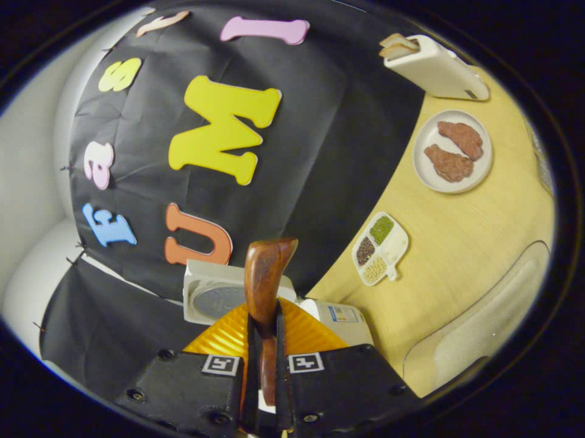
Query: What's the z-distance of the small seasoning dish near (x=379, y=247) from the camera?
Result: 428 millimetres
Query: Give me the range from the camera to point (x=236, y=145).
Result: 531 millimetres
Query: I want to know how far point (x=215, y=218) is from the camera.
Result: 611 millimetres
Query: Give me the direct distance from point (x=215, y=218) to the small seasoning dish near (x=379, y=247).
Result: 505 millimetres
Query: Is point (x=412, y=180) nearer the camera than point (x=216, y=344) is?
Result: No
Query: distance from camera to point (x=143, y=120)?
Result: 451 millimetres
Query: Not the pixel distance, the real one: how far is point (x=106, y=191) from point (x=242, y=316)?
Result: 816 millimetres
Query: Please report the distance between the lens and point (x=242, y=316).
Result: 105 millimetres
